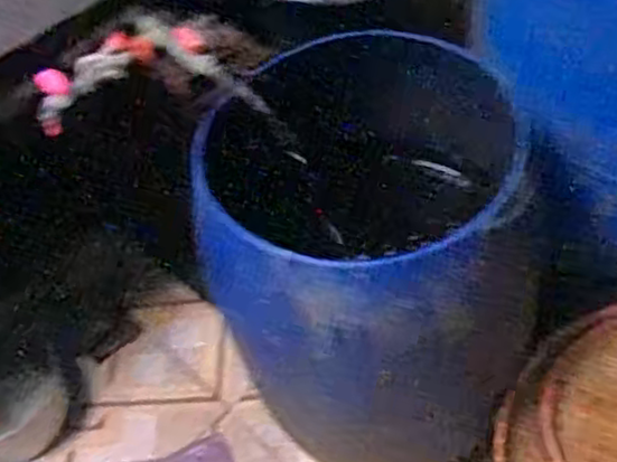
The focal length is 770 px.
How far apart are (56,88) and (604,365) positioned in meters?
0.951

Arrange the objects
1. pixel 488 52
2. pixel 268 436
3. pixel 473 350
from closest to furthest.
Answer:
1. pixel 488 52
2. pixel 473 350
3. pixel 268 436

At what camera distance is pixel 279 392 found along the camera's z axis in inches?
54.61

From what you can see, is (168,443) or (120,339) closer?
(168,443)

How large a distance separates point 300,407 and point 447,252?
1.265 feet

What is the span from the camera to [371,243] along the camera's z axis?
1.357 m

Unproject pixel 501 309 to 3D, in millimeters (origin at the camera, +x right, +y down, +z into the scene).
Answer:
(350, 140, 1387)

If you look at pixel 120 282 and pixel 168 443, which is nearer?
pixel 168 443

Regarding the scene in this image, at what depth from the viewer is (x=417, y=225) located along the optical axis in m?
1.369

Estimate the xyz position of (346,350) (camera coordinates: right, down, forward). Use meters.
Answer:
(0.072, 0.214, 1.399)

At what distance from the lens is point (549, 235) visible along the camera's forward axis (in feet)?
4.359

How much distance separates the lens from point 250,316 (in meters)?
1.301

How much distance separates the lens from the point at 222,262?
1.197 metres

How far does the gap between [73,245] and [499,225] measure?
876 millimetres

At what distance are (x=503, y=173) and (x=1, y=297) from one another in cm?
98.5

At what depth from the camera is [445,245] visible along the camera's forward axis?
4.514ft

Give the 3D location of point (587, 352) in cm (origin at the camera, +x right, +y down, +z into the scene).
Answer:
(45.7, 19.8, 125.1)

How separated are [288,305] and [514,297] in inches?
16.06

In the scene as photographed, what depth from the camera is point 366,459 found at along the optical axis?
1.451m

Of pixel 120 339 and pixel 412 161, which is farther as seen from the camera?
pixel 120 339

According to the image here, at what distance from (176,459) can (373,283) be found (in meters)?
0.527

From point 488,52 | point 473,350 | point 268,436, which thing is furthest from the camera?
point 268,436

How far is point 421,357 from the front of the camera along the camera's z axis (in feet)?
4.648
